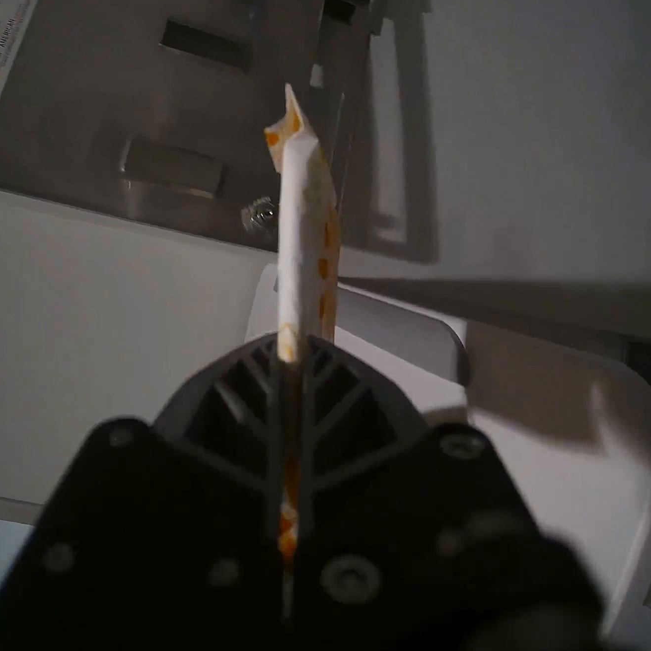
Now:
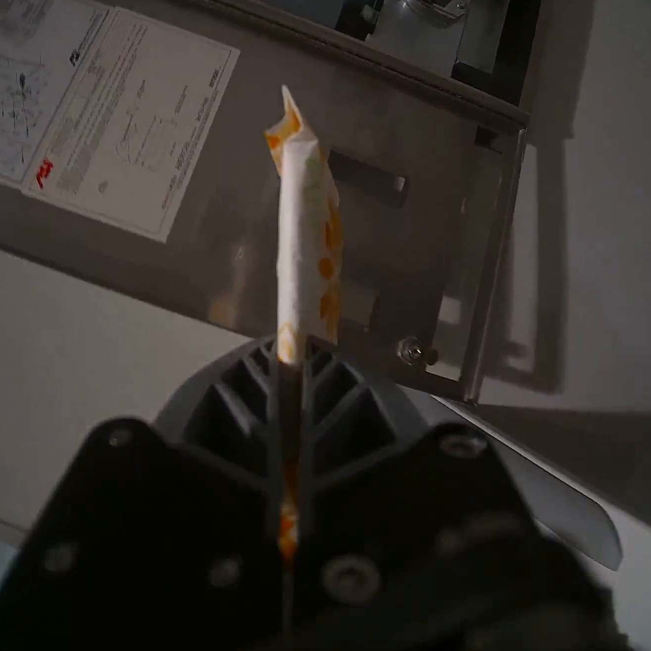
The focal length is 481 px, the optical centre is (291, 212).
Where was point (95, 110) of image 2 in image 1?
out of view
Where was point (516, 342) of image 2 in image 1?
[385, 214]
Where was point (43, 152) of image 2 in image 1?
out of view
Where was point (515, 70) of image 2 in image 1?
out of view
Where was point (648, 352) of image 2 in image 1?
[525, 221]
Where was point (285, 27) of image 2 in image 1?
out of view
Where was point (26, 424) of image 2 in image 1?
out of view
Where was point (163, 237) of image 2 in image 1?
out of view
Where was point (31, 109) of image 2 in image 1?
out of view
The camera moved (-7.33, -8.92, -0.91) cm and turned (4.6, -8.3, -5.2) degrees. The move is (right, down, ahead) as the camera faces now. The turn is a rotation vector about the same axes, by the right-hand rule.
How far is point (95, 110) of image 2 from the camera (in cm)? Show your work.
In image 1: out of view, so can't triangulate
Depth ≈ 43.8 cm
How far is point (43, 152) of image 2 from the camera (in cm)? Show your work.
In image 1: out of view, so can't triangulate
Depth ≈ 41.9 cm
